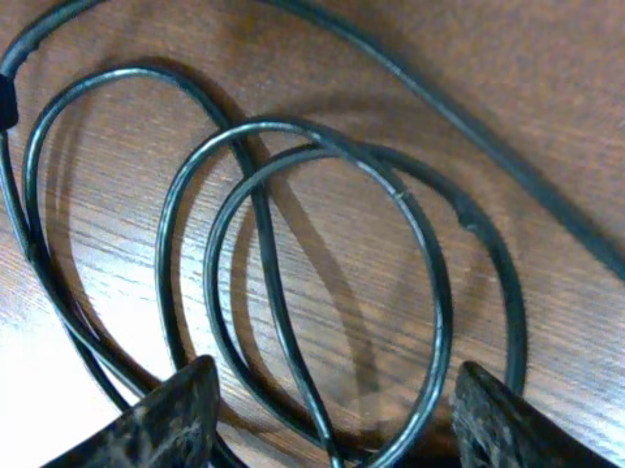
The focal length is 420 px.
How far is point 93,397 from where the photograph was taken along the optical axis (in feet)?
0.746

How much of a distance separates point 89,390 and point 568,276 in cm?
23.2

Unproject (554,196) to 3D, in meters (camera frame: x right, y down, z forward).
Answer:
(0.074, -0.011, 0.125)

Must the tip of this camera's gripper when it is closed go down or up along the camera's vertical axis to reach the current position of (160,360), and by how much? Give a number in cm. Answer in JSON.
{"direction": "down", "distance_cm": 2.5}

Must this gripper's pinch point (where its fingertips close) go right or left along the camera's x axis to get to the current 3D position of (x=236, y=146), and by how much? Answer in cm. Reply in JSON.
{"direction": "left", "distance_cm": 3.5}

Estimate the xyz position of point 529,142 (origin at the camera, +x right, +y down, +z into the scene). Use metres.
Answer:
(0.067, -0.028, 0.126)

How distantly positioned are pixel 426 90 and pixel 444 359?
3.58 inches

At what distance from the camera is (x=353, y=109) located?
0.148 m

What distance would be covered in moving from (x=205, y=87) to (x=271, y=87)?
0.100 feet

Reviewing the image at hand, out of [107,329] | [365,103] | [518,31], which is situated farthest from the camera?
[107,329]

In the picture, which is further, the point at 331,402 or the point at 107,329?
the point at 107,329

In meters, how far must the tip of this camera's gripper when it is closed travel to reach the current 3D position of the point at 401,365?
0.066

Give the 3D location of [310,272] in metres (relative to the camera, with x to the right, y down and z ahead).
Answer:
(0.000, 0.015, 0.164)

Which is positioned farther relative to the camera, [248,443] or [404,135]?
[248,443]

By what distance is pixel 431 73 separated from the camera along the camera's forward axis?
0.135 m

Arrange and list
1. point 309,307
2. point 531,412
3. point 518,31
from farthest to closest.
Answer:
point 309,307 → point 518,31 → point 531,412

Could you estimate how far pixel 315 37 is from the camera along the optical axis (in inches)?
5.92

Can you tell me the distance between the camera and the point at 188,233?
0.186 metres

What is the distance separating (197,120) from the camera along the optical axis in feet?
0.578

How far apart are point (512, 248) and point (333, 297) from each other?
0.066 metres

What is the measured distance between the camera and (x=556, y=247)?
0.416 ft

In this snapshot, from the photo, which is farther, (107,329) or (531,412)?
(107,329)

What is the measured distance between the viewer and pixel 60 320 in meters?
0.227

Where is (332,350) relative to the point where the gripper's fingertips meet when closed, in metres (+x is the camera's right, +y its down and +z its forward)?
(0.002, 0.011, 0.070)

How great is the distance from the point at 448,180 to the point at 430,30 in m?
0.049

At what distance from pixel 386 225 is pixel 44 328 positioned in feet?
0.654

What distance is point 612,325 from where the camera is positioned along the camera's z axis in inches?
4.84
